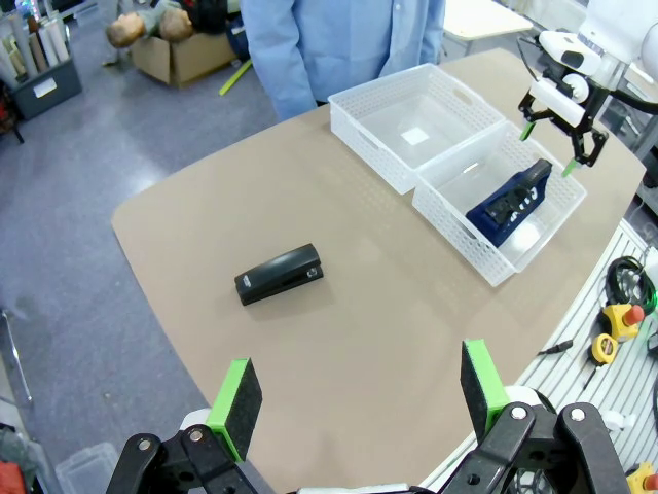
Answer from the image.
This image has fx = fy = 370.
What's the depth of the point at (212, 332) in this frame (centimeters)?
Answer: 46.9 centimeters.
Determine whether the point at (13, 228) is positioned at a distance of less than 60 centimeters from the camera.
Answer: Nope.
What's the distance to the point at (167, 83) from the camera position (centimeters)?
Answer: 216.9 centimeters.
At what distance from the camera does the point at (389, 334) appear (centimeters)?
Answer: 49.2 centimeters.
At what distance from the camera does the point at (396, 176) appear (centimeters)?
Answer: 59.3 centimeters.
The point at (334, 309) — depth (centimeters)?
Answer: 50.5 centimeters.
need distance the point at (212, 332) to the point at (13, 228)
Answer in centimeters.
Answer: 190.9 centimeters.
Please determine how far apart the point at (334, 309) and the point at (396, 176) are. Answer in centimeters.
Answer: 24.2 centimeters.
